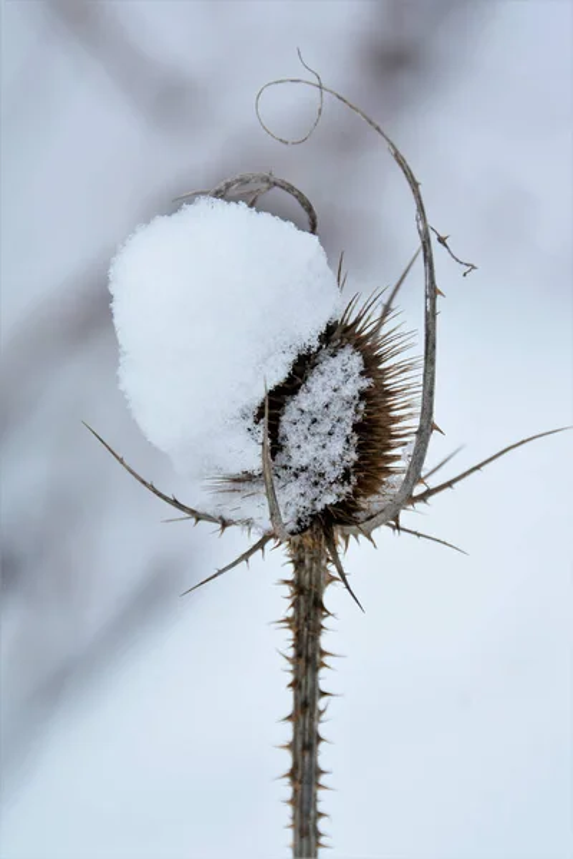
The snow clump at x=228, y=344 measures 1.9 inches across.
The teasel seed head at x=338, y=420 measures 1.3 inches across.
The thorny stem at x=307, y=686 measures 0.3 inches across.
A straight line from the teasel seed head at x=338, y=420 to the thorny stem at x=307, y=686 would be 2.4 inches long.
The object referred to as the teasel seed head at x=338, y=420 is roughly 2.2 inches long.
